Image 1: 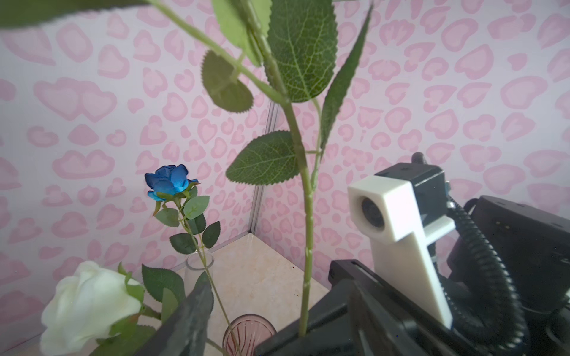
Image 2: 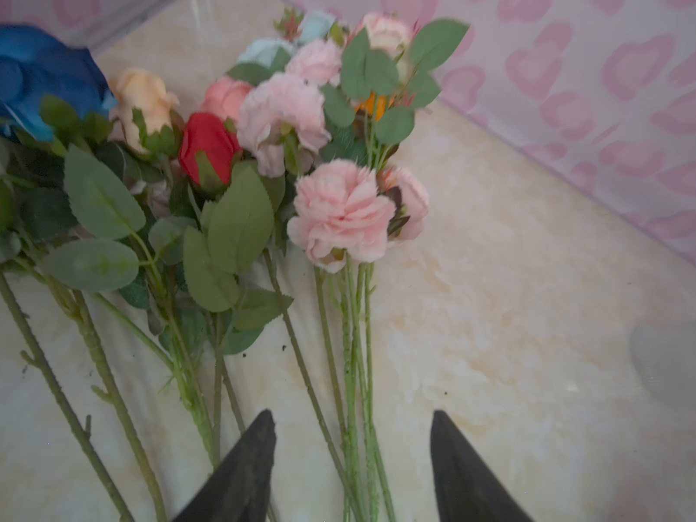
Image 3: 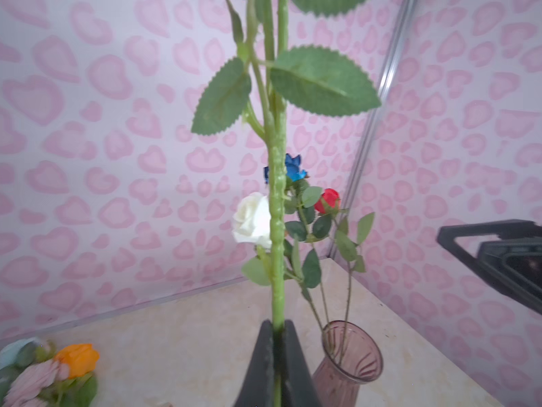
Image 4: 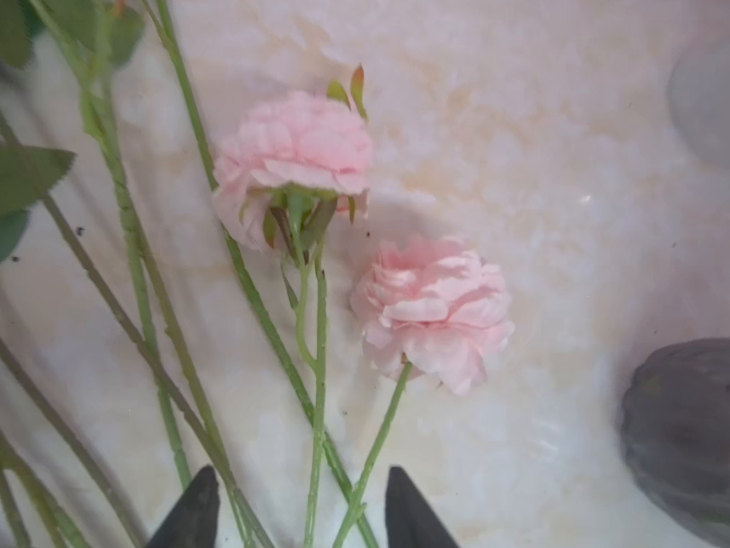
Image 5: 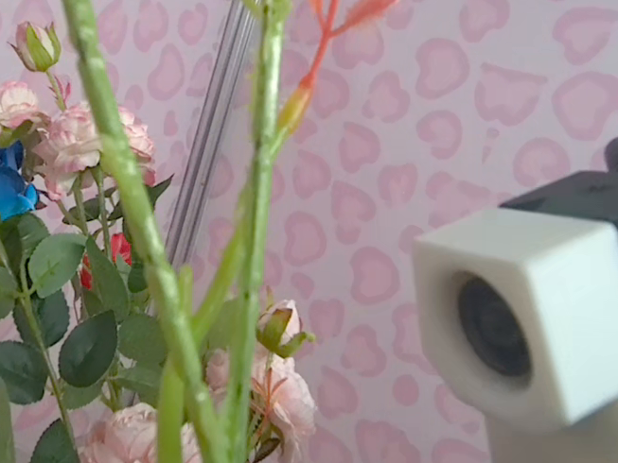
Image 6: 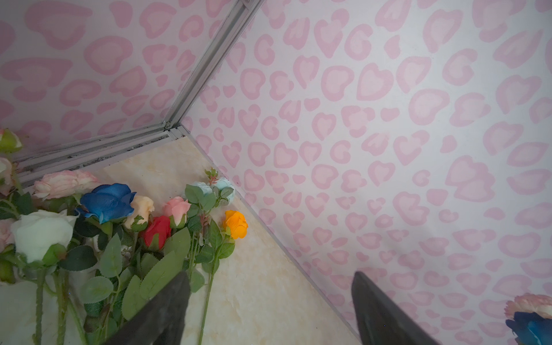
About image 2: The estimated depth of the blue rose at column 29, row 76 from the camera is 0.16m.
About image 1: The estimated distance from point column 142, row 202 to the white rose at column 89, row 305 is 0.49m.
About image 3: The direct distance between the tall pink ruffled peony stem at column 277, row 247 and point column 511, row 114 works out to 0.80m.
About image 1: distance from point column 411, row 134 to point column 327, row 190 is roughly 0.32m
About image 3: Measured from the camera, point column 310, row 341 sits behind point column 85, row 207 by 0.12m.
